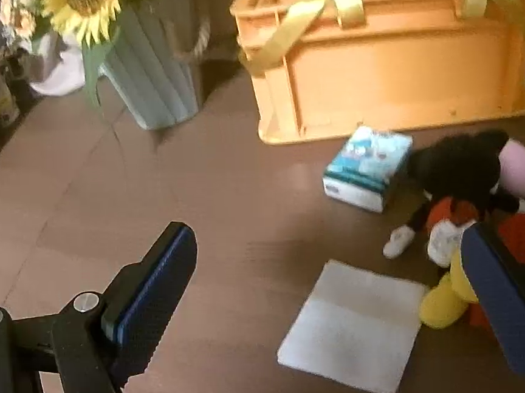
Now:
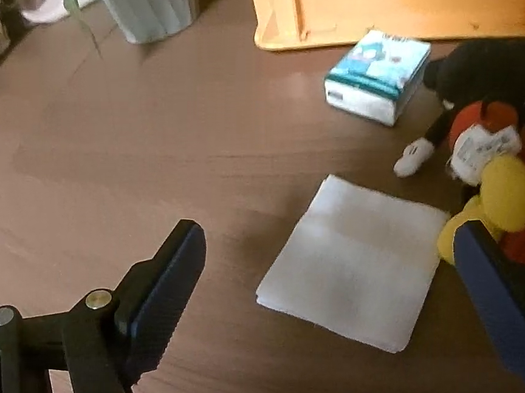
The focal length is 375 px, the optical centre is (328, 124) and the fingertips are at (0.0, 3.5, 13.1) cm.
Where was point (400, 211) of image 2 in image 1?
[388, 286]
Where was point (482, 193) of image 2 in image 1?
[451, 273]
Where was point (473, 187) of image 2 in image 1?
[444, 268]
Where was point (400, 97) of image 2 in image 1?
[386, 189]
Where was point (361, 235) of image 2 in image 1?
[358, 307]
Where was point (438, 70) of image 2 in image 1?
[419, 163]
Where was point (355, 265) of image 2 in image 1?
[354, 330]
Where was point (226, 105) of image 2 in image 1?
[238, 195]
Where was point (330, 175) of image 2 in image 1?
[330, 259]
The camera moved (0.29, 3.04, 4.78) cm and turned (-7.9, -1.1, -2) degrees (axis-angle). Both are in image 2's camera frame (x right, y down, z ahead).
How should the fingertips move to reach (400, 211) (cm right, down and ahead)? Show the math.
Same point in image 1: (388, 286)
Lens distortion: too large to triangulate
Depth ≈ 19.0 cm
Right of the camera ≈ 3.7 cm
Down from the camera ≈ 4.6 cm
From the fingertips = (right, down, depth) - fingertips = (3.7, 4.6, 19.0) - (0.0, 3.5, 13.1) = (3.7, 1.1, 5.9) cm
Between the fingers? no
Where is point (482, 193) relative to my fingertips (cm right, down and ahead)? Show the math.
Same point in image 1: (451, 273)
Lens distortion: too large to triangulate
Depth ≈ 15.6 cm
Right of the camera ≈ 6.9 cm
Down from the camera ≈ 3.1 cm
From the fingertips = (right, down, depth) - fingertips = (6.9, 3.1, 15.6) - (0.0, 3.5, 13.1) = (6.9, -0.4, 2.5) cm
Between the fingers? no
